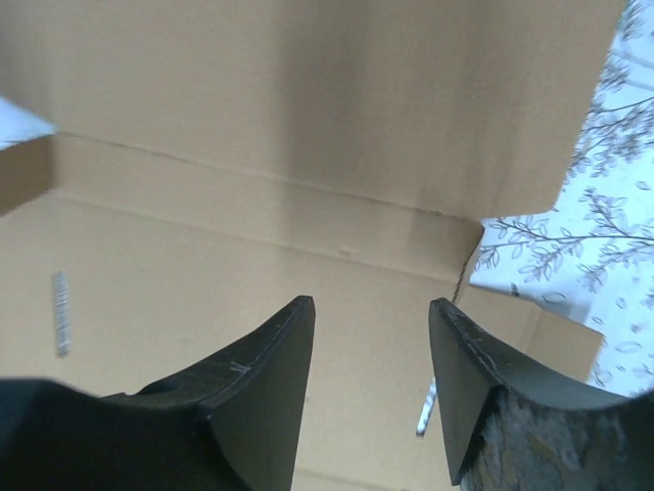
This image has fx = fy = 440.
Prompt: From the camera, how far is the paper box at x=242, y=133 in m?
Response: 0.194

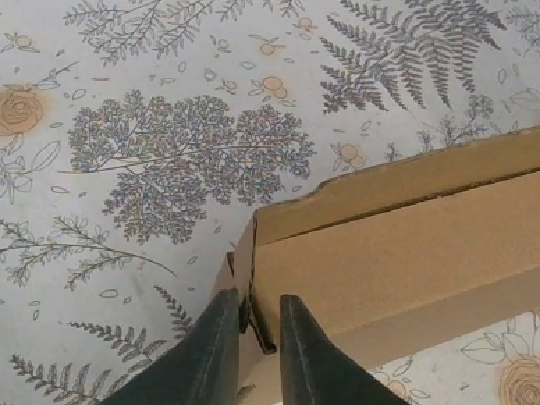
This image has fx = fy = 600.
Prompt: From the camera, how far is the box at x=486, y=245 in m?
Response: 0.180

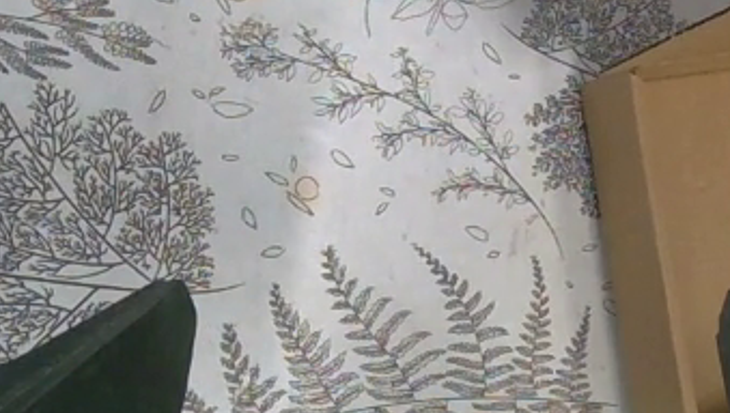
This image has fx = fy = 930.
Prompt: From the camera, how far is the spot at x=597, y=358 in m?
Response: 0.317

